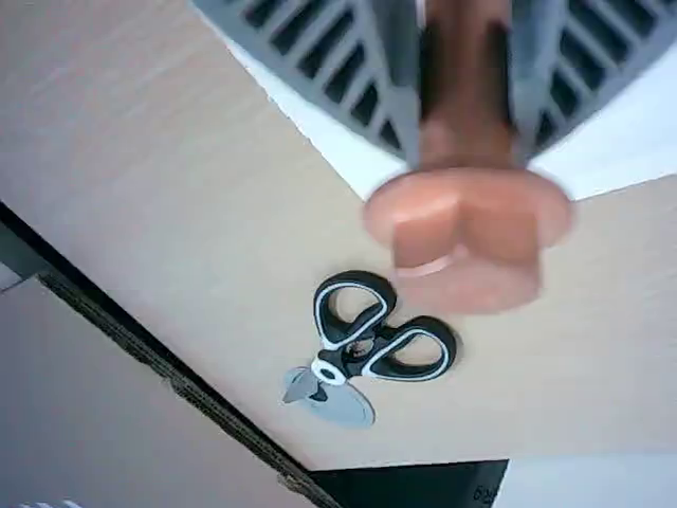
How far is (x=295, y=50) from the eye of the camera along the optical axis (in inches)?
2.99

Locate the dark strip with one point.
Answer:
[422, 485]

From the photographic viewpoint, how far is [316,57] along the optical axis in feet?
0.253
